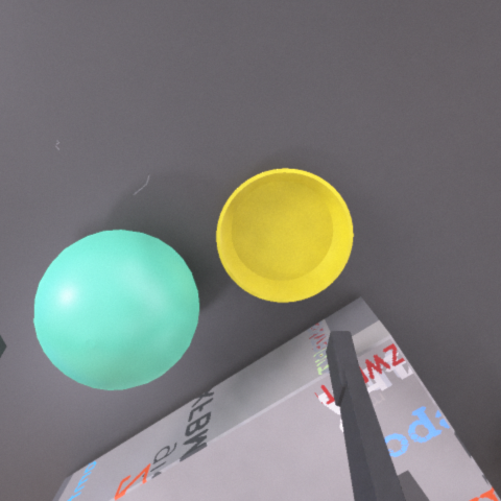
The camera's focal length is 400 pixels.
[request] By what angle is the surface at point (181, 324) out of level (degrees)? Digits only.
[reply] 62
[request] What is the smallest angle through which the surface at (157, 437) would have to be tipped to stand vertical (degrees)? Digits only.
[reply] 0
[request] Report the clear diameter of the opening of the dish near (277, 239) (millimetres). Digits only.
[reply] 49
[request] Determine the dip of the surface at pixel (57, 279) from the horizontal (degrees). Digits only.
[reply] 49
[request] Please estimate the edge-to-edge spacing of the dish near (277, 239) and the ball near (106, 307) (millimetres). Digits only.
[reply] 13
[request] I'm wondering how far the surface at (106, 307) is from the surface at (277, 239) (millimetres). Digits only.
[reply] 75
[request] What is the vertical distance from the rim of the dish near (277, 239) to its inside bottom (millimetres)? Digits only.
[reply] 12
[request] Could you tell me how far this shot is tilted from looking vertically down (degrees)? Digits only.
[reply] 13
